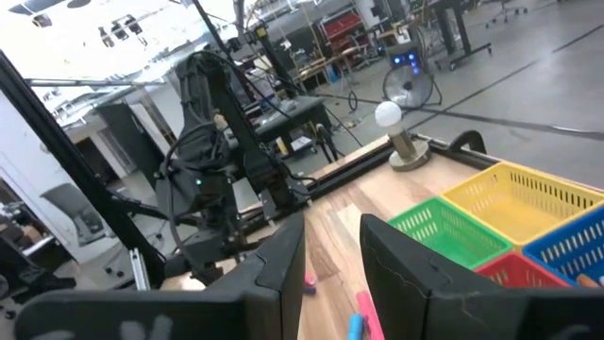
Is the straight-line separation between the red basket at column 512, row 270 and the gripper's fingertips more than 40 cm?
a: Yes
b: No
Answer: b
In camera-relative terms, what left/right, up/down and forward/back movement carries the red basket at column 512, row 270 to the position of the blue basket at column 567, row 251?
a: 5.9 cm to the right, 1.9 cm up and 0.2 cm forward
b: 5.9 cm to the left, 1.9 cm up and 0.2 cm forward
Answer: a
